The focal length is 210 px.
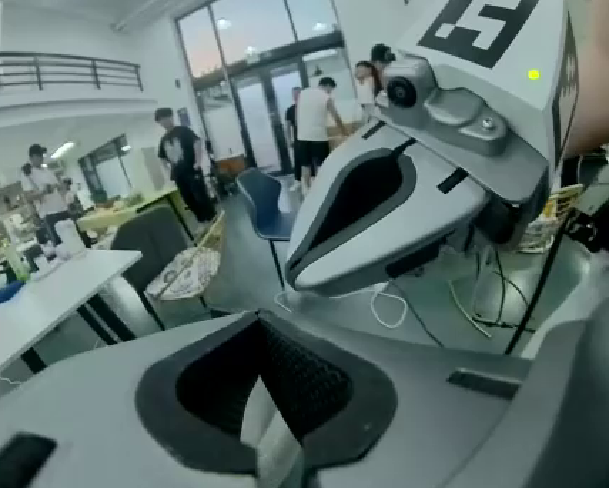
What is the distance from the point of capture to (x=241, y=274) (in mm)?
1863

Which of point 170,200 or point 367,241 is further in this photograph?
point 170,200

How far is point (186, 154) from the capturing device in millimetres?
2106

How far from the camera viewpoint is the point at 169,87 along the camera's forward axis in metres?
3.391

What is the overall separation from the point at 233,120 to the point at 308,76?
1930mm

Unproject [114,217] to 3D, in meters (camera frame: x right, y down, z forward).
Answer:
(-1.711, -0.182, 1.482)

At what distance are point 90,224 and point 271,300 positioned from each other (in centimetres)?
209.9

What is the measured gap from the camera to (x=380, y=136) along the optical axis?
0.128m

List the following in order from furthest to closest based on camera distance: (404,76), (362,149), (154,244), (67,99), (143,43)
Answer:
(143,43), (67,99), (154,244), (362,149), (404,76)

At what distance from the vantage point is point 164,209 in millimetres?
991

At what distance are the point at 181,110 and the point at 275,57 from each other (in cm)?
241.8

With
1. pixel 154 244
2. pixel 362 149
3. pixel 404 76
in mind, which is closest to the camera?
pixel 404 76

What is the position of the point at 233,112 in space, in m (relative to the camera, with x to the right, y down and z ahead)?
(-1.499, -2.944, 4.045)

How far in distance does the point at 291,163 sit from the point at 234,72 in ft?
7.997

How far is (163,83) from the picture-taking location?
332.0 centimetres

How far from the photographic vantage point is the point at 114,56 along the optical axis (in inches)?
92.46

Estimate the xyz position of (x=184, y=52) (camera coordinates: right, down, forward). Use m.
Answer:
(-2.534, -4.358, 3.190)

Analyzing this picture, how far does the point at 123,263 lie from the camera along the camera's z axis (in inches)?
23.33

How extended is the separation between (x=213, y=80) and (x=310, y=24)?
243.3 cm

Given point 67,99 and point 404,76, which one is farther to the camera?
point 67,99

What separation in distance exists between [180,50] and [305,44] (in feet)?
9.347

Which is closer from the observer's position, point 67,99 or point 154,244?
point 154,244

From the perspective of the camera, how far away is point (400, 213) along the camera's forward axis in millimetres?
99
